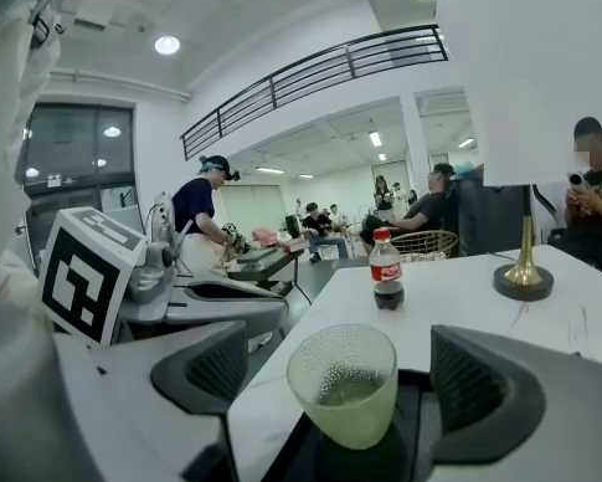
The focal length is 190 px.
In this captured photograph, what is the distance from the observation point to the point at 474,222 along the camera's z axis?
90.6 cm

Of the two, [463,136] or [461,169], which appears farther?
[463,136]

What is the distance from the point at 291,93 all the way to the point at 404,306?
12.421ft

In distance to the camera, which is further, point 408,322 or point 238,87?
point 238,87

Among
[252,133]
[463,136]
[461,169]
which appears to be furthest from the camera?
[463,136]

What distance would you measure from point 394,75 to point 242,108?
2.92 m

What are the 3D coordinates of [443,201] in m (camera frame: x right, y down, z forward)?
(1.125, -0.315, 1.213)

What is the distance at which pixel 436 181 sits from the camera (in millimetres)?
1260

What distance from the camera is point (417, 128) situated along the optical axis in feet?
6.62

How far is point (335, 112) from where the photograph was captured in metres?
2.52

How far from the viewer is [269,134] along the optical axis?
3168mm

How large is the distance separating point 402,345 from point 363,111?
3336mm

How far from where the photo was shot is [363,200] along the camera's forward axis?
19.742 ft

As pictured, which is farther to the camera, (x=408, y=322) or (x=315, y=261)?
(x=315, y=261)

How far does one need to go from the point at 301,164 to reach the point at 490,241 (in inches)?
216.43

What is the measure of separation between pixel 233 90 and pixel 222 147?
1.32m

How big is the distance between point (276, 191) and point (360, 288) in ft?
24.18

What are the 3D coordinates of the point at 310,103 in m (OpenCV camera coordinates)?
(0.087, -2.235, 2.668)

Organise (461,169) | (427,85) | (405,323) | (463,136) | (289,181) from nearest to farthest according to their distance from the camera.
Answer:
(405,323)
(461,169)
(427,85)
(463,136)
(289,181)

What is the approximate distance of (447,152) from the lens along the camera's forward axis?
5076mm

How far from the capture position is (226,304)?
0.13 metres

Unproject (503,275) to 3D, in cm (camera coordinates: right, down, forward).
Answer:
(39.9, 7.4, 24.3)

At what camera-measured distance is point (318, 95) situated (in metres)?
2.57
